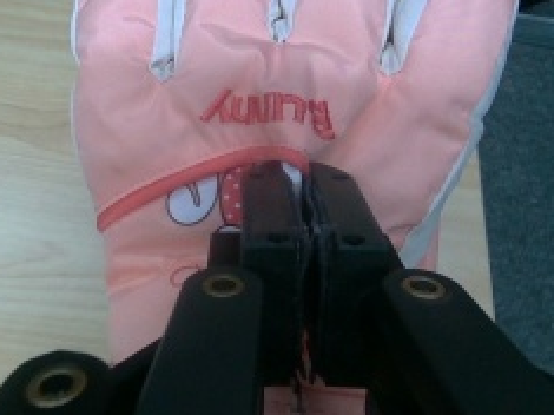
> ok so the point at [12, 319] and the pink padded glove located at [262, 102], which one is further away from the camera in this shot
Between the point at [12, 319] and the pink padded glove located at [262, 102], the more distant from the lens is the point at [12, 319].
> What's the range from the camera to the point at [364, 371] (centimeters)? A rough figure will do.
Relative to the camera, the point at [364, 371] sits at a depth of 8 cm.
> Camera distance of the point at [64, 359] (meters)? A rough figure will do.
Relative to the camera, the point at [64, 359] sits at a depth of 0.06 m.
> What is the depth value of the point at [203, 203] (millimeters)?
Measured from the camera, the point at [203, 203] is 104 mm away.
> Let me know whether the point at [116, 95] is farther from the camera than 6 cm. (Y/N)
Y
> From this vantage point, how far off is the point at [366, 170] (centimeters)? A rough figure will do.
Looking through the camera, the point at [366, 170] is about 11 cm away.
